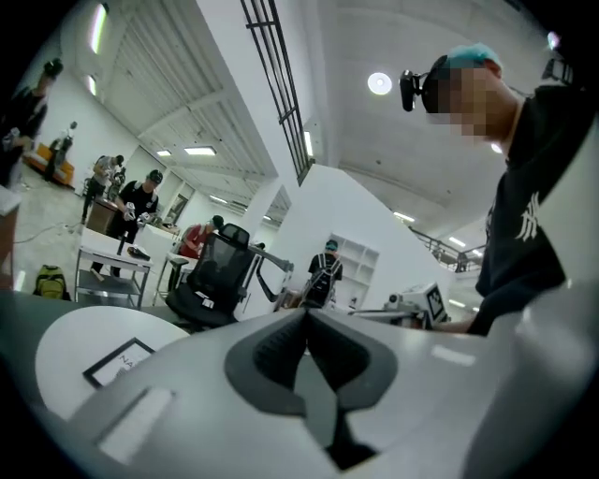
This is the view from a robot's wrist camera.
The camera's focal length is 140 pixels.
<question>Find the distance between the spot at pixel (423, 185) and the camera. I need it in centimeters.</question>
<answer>About 449.8 cm from the camera.</answer>
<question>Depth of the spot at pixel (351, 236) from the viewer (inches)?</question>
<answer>Looks like 107.0 in.</answer>
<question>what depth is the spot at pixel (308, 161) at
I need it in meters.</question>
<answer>Approximately 3.612 m.</answer>
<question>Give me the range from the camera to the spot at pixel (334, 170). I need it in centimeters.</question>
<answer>I'd say 335.5 cm.</answer>
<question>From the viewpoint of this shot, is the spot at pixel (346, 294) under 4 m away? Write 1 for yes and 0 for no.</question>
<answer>1</answer>
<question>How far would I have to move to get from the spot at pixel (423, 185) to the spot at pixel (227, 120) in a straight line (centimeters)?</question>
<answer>It's about 664.0 cm.</answer>
